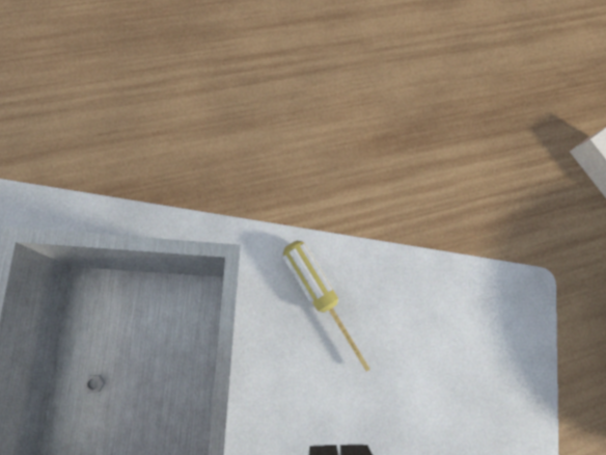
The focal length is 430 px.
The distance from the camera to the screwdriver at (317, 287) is 0.272 meters.
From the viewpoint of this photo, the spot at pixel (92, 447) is 0.242 meters away.
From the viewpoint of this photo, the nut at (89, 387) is 0.247 meters away.
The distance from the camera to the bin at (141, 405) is 0.251 meters.
